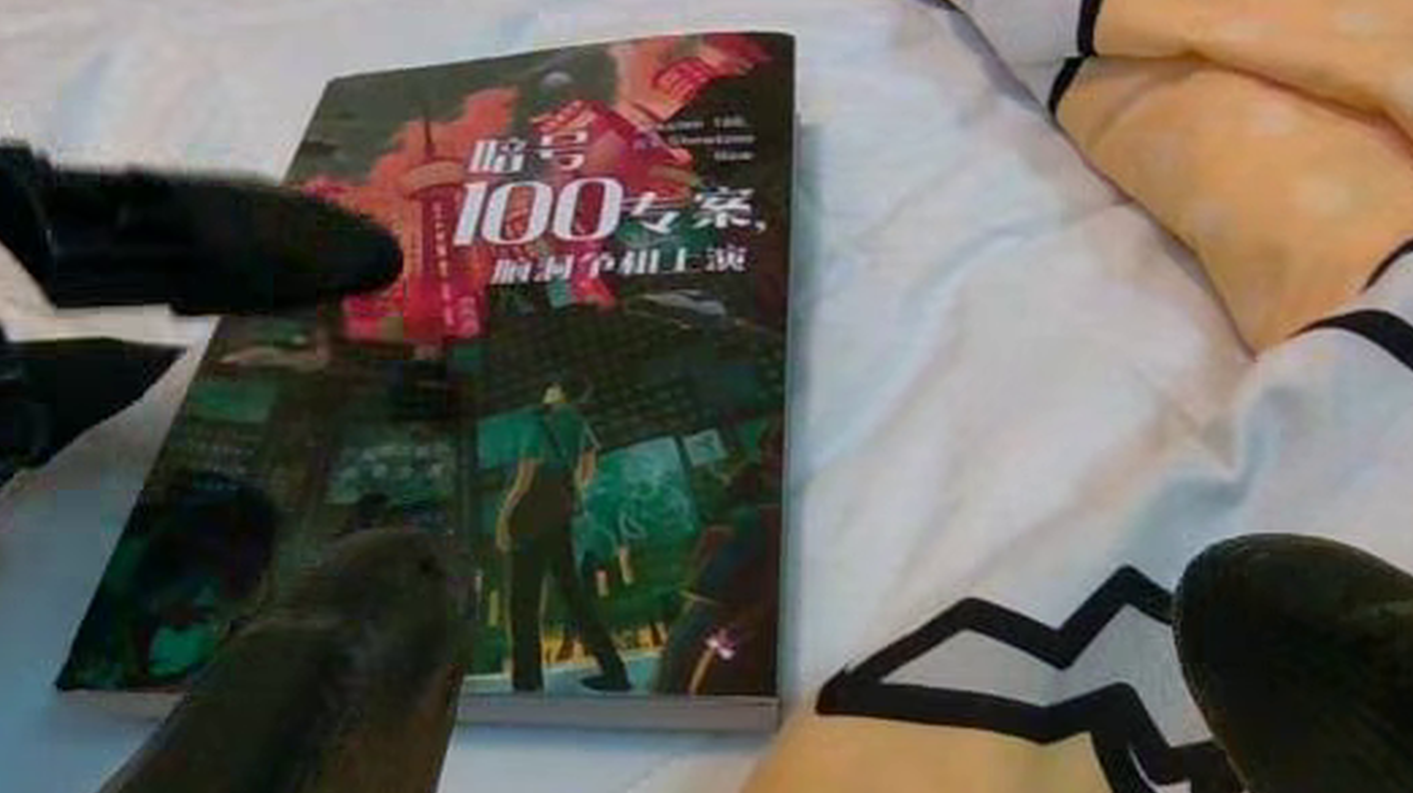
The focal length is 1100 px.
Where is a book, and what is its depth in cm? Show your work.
Position in the image: (494, 355)
Edges: (207, 357), (789, 367)
Apparent size = √((789 - 207)² + (367 - 357)²) = 582 px
Real size ≈ 13.8 cm
Depth = focal length · real size / apparent size = 1100 · 13.8 / 582 = 26.1 cm
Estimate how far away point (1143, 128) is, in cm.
27.6
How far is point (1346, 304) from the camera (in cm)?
19.9
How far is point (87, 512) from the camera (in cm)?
25.0
